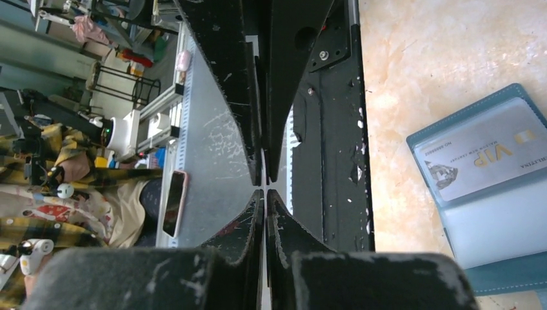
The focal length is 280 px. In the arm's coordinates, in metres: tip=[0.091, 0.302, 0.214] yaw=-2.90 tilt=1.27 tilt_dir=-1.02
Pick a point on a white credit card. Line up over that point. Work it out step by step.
White credit card: at (489, 151)
Where the gripper would land: (408, 215)
Offset right in the image ≈ 0.081 m
Offset up in the image ≈ 0.049 m
Image right, in the arm's axes = (cos(yaw), sin(yaw)) = (cos(-2.90), sin(-2.90)) = (-0.971, -0.239)
Image up, in the arm's axes = (-sin(yaw), cos(yaw)) = (0.239, -0.971)
Move = offset right × image right + offset up × image up = 0.081 × (-0.971, -0.239) + 0.049 × (0.239, -0.971) = (-0.067, -0.067) m
Target = tip + move = (0.091, 0.302) + (-0.067, -0.067) = (0.024, 0.235) m
Length of the move = √((-0.067)² + (-0.067)²) = 0.095 m
Already lined up (within 0.02 m)? 0.095 ≥ 0.02, so no
